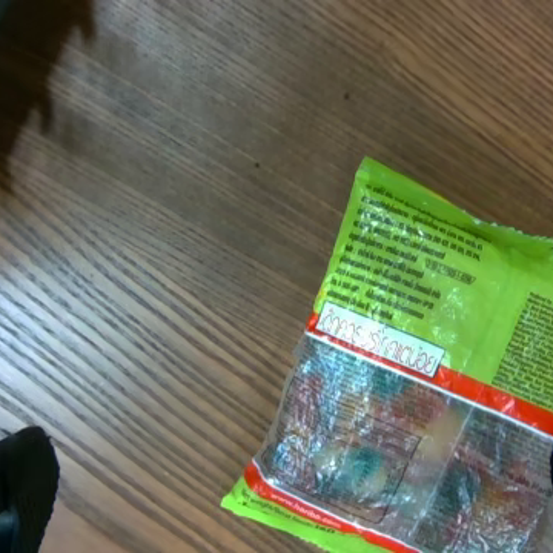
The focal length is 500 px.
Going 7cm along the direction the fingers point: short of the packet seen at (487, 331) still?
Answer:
Yes
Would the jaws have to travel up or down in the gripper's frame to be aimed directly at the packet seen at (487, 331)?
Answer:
Down
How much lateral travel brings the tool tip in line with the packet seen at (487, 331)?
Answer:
6.8cm to the right
